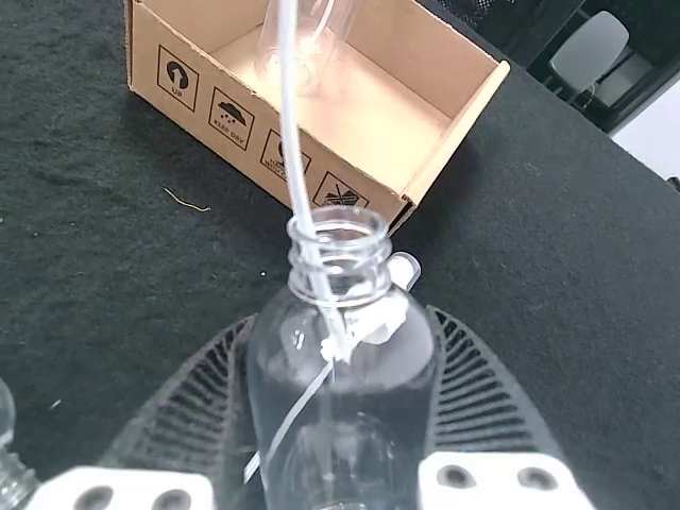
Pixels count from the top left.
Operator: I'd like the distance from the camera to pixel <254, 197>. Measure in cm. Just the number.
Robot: 23.2
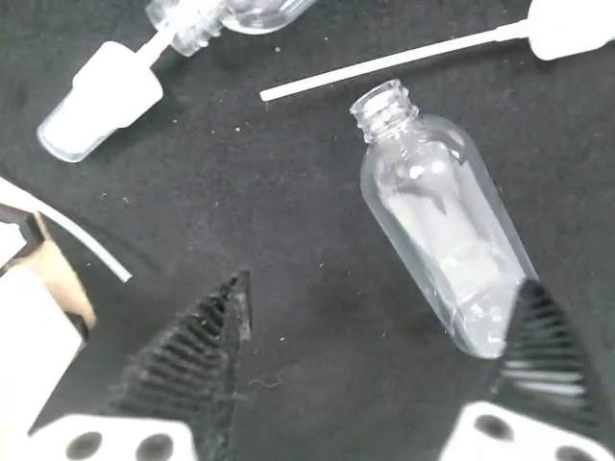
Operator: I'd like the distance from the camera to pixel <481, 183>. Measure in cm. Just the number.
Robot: 18.1
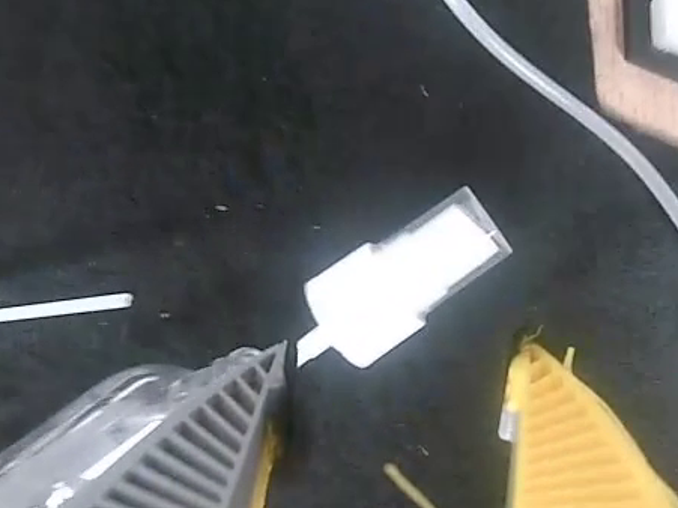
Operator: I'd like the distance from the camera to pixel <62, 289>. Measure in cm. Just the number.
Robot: 19.8
